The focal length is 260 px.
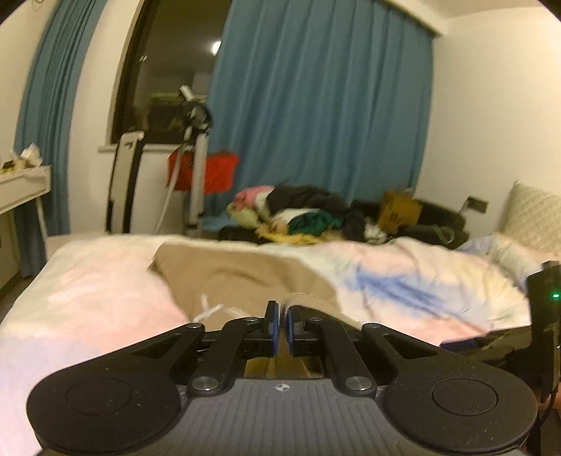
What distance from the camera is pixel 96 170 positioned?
1312mm

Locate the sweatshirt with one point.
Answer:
(238, 274)

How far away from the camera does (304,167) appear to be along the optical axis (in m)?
1.670

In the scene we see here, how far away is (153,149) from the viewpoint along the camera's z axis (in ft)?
4.557

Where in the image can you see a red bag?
(210, 173)

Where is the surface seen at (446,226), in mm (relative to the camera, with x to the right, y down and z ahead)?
(1058, -118, 1469)

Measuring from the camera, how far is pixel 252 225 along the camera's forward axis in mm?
1367

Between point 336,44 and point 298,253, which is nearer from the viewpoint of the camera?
point 298,253

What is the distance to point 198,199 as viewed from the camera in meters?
1.047

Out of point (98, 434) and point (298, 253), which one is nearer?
point (98, 434)

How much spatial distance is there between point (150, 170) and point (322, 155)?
3.686 ft

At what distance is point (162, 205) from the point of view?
1.527 m

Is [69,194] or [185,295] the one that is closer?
[185,295]

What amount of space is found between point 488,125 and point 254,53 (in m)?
1.691

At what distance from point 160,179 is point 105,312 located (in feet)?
4.474

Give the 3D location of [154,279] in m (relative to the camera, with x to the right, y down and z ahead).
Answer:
(-0.225, 0.060, 0.417)

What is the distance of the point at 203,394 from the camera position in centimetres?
5.4

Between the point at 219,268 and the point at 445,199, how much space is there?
196.5cm

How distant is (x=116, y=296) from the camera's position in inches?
13.61
